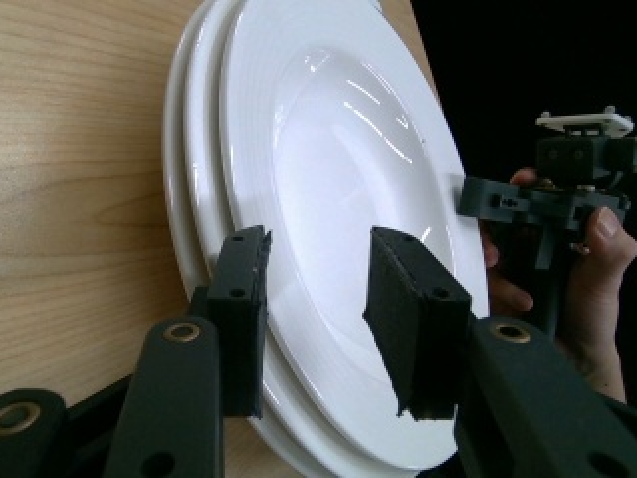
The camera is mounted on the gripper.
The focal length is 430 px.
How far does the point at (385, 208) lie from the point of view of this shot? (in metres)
around 0.243 metres

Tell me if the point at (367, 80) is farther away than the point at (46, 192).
yep

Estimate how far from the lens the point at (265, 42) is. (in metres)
around 0.139 metres

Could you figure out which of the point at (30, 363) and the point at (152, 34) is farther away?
the point at (152, 34)

